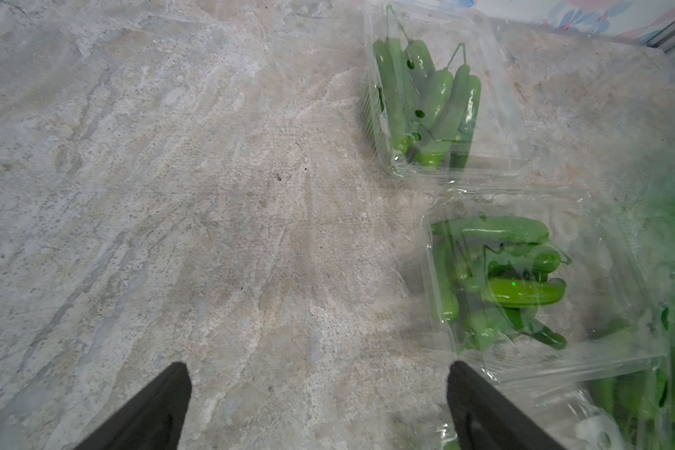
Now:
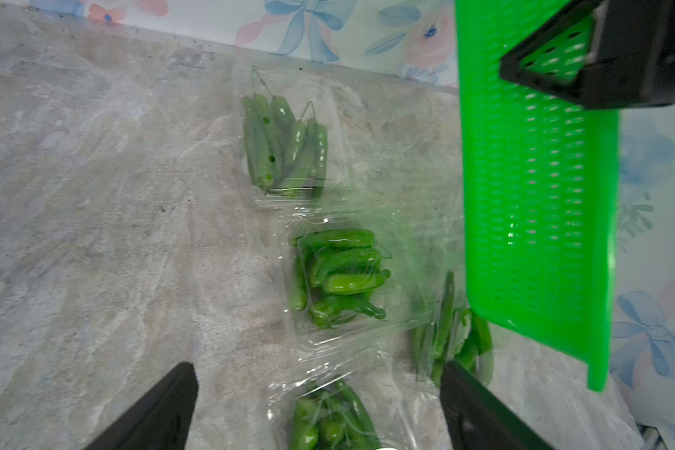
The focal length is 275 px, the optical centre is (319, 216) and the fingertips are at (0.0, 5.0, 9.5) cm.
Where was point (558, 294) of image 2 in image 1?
out of view
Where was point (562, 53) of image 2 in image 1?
out of view
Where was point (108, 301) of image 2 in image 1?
[223, 278]
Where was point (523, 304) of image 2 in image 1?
out of view
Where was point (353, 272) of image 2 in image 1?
[519, 277]
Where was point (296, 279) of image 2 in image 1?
[445, 277]
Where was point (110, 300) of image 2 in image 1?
[224, 277]
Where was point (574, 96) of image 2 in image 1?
out of view
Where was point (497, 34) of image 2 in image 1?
out of view
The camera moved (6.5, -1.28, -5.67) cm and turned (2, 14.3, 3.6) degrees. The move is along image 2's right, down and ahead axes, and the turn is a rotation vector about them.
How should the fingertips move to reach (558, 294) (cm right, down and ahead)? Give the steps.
Match in image 1: out of view, so can't triangulate
Depth by eye ≈ 20.8 cm
Right of the camera ≈ 18.2 cm
Down from the camera ≈ 5.6 cm
From the fingertips = (right, down, depth) - fingertips = (18.2, 5.6, 20.8) - (0.0, 5.0, 9.5) = (18.2, 0.6, 11.3) cm
Between the fingers? no
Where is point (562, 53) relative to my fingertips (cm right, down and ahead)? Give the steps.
Match in image 1: out of view, so can't triangulate
Depth by eye ≈ 18.1 cm
Right of the camera ≈ 16.1 cm
Down from the camera ≈ -10.1 cm
From the fingertips = (right, down, depth) - fingertips = (16.1, -10.1, 18.1) - (0.0, 5.0, 9.5) = (16.1, -15.1, 8.6) cm
Between the fingers? no
